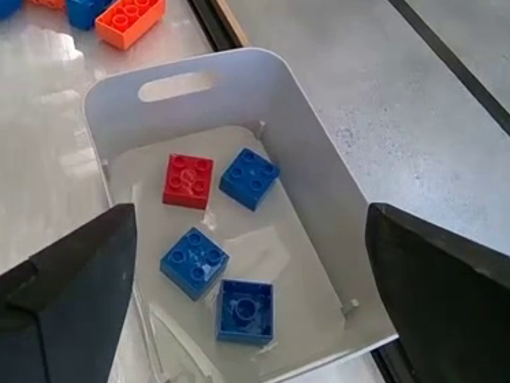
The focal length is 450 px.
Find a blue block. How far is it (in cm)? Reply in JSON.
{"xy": [194, 261], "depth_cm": 27.9}
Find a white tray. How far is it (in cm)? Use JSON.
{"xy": [207, 106], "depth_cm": 32.9}
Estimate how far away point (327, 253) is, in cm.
29.3
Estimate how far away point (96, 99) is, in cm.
28.0
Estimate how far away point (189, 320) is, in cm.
27.8
